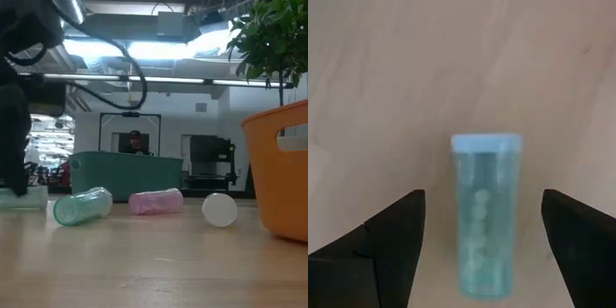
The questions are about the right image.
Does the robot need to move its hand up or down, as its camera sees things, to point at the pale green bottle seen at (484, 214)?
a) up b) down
b

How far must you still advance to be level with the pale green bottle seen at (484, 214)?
1.2 cm

